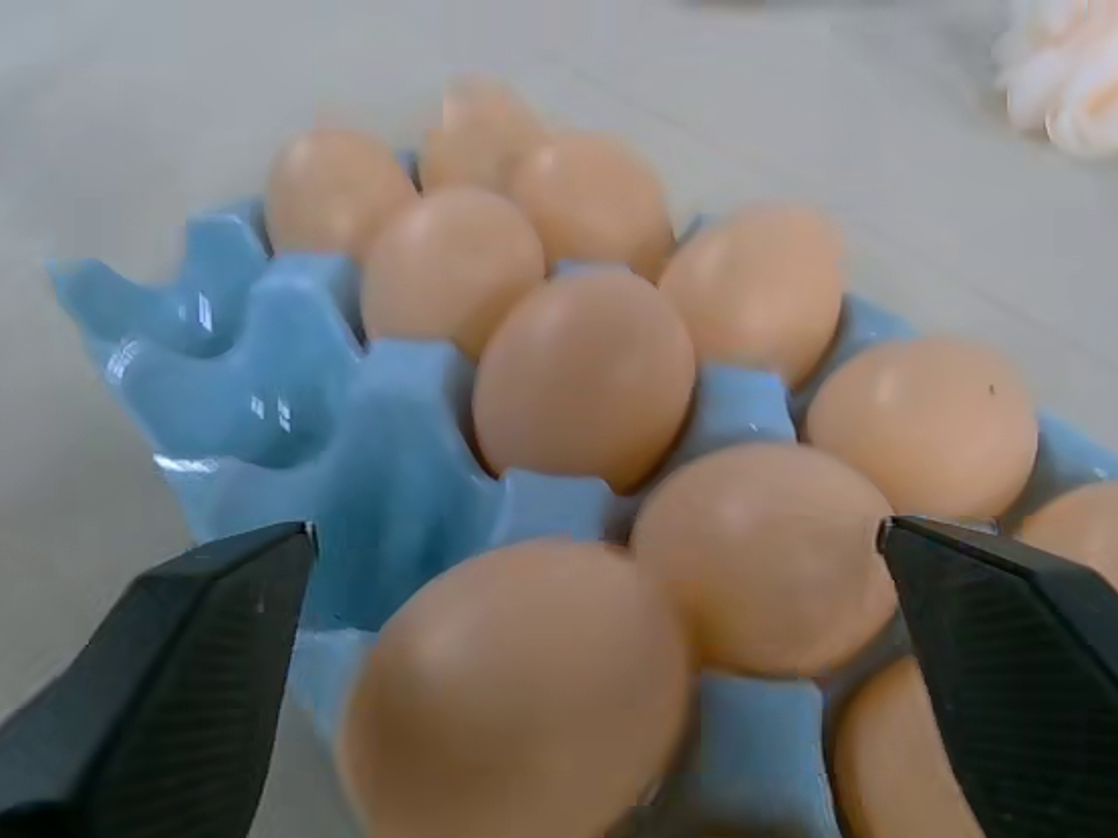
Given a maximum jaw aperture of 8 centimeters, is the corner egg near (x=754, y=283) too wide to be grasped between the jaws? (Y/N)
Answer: N.
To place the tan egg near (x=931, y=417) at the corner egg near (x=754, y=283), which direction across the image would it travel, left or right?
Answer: left
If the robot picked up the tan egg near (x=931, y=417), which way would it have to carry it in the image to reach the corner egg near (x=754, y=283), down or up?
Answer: up
